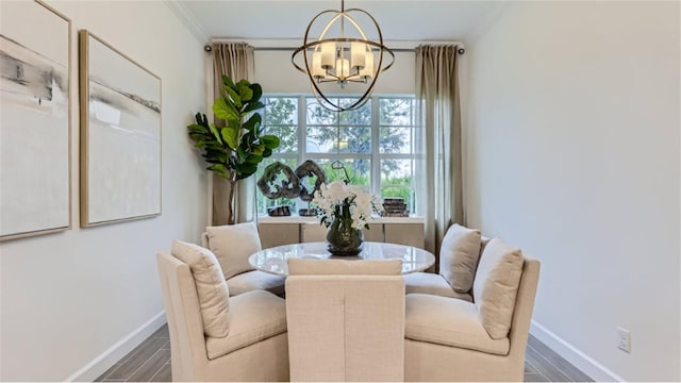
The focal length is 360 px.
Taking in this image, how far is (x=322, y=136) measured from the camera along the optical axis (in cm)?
453

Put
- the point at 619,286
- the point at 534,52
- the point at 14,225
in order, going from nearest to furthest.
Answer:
the point at 14,225, the point at 619,286, the point at 534,52

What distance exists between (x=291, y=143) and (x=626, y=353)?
3.64m

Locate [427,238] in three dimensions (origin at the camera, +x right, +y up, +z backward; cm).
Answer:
(100, -54, -418)

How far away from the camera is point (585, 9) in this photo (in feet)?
7.69

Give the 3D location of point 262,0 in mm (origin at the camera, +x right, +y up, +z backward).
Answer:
(-712, 1738, -3309)

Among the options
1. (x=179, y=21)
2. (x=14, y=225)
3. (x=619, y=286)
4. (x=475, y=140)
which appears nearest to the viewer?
(x=14, y=225)

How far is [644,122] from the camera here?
1.89m

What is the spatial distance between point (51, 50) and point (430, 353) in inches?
98.7

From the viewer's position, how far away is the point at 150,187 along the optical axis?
9.49 feet

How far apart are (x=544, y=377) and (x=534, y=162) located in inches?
61.6

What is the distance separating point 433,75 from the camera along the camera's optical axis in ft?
13.8

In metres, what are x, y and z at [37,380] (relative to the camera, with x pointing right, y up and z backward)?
(-1.52, -0.95, -1.82)

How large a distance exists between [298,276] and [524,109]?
251cm

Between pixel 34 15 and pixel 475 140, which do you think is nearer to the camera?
pixel 34 15

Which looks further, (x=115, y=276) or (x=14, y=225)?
(x=115, y=276)

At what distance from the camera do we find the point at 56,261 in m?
1.94

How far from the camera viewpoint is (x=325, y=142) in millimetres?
4531

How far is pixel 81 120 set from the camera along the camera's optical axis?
2.11 metres

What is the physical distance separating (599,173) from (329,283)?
1.82m

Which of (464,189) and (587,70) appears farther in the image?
(464,189)

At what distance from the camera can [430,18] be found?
367 centimetres

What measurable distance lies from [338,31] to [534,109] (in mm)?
2176
